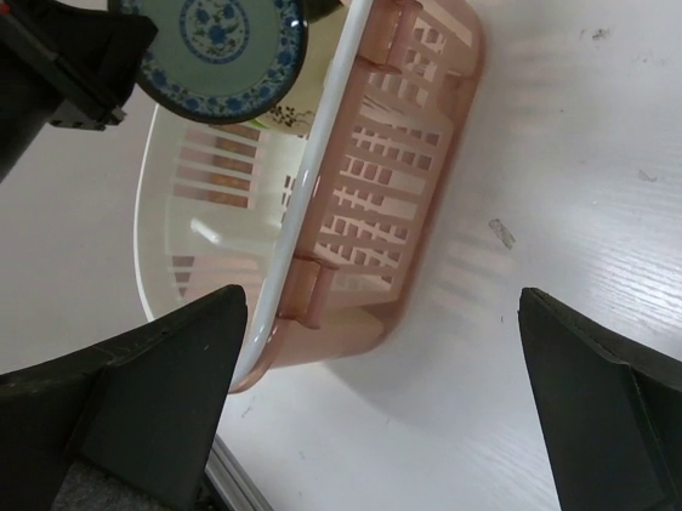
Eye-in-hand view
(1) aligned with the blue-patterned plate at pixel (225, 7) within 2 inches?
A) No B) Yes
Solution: A
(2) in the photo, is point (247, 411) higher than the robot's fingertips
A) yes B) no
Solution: B
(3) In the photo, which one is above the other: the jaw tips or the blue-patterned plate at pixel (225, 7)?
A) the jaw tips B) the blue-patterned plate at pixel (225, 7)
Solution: B
